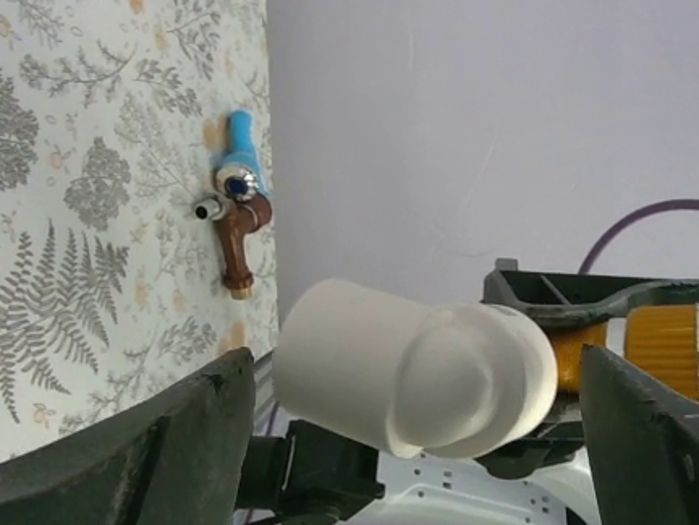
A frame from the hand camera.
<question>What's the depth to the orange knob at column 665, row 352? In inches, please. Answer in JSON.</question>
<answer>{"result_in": 7.3}</answer>
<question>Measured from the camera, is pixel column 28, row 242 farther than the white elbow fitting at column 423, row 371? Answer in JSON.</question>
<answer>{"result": true}</answer>
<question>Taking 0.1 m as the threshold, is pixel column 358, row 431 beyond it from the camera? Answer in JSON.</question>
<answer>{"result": true}</answer>
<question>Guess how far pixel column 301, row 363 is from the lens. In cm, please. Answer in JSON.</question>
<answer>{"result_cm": 13.8}</answer>
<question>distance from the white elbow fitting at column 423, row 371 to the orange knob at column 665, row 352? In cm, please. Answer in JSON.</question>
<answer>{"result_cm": 10.1}</answer>
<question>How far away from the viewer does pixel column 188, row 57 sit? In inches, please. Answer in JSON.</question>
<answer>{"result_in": 21.7}</answer>
